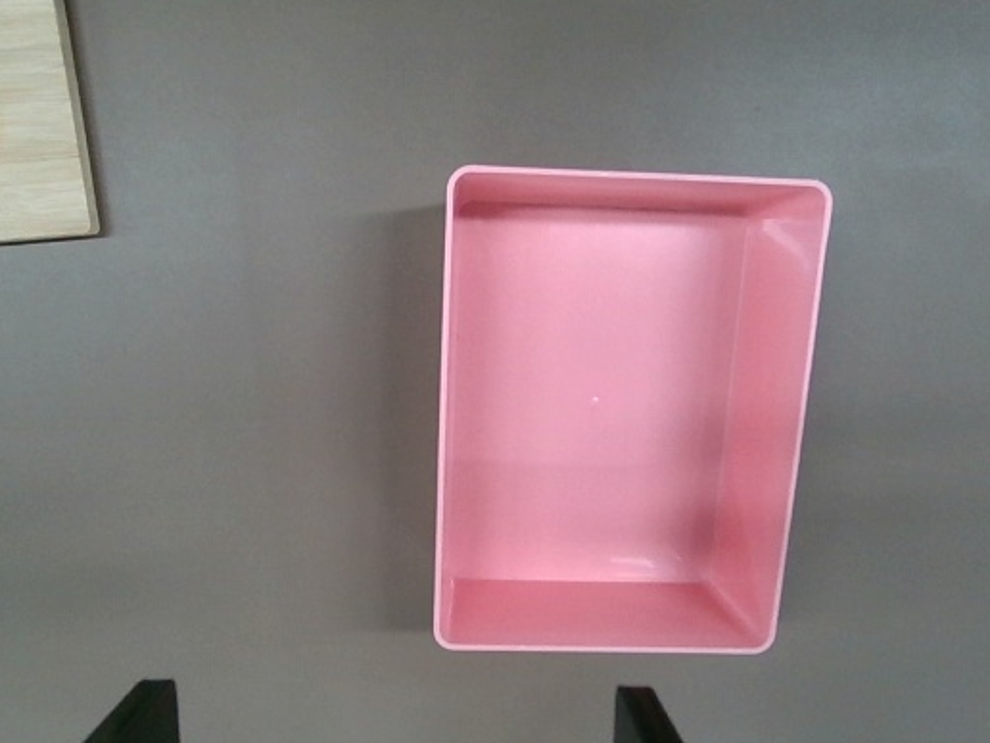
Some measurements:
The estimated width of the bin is 25.7 centimetres.
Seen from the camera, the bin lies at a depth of 51.7 centimetres.
